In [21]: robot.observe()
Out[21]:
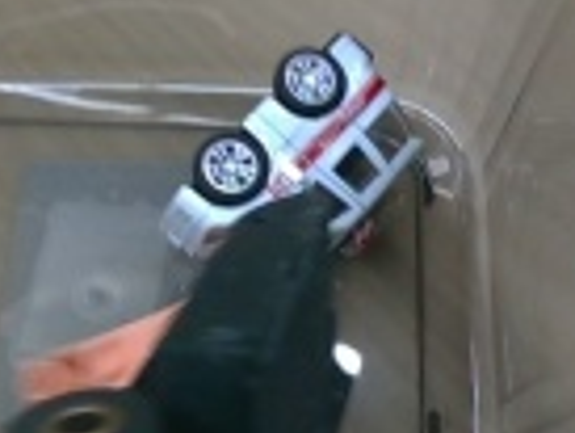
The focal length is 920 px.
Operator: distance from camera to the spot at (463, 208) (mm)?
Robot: Approx. 252 millimeters.
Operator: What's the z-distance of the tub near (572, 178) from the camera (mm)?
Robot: Approx. 182 millimeters.
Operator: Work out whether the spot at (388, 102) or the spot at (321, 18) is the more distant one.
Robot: The spot at (321, 18).
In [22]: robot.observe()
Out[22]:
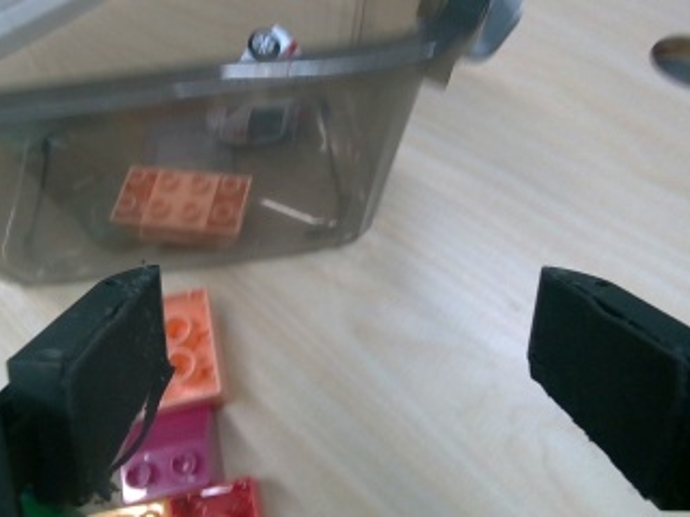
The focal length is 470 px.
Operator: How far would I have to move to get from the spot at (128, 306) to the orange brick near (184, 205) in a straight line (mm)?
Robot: Approx. 150 millimeters.
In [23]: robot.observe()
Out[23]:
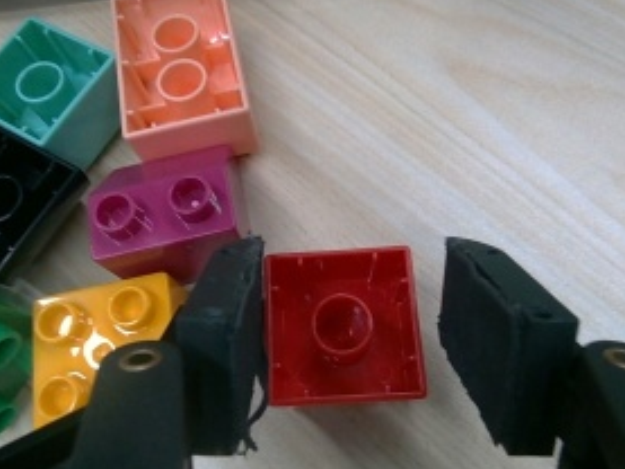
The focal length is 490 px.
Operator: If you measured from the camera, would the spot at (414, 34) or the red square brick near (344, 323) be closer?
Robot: The red square brick near (344, 323).
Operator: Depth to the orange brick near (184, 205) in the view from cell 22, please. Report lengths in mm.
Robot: Approx. 215 millimeters.
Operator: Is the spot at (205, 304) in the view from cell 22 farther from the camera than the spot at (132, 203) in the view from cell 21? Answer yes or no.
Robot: No.
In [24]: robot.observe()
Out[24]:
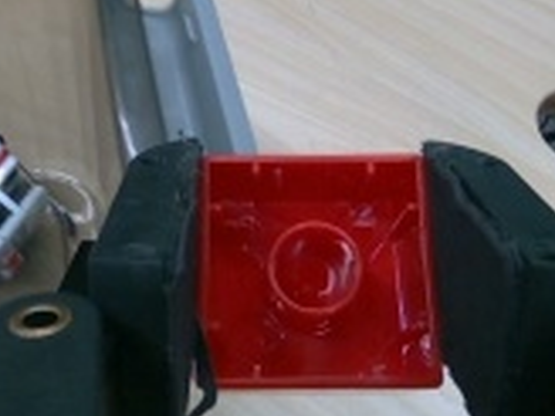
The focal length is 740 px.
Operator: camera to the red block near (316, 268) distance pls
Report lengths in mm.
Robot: Approx. 100 millimeters.
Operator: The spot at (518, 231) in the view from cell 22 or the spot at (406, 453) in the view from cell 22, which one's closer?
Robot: The spot at (406, 453) in the view from cell 22.
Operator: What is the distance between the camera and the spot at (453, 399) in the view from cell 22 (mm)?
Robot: Approx. 207 millimeters.
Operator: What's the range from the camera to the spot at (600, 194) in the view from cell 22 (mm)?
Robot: Approx. 260 millimeters.
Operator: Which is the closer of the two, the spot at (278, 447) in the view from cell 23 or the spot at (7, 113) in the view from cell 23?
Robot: The spot at (278, 447) in the view from cell 23.
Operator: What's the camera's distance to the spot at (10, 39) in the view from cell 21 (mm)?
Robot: Approx. 279 millimeters.
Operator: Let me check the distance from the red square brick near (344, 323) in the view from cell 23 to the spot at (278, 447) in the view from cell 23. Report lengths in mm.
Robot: Approx. 41 millimeters.
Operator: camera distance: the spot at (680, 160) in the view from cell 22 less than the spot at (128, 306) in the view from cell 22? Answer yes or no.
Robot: No.
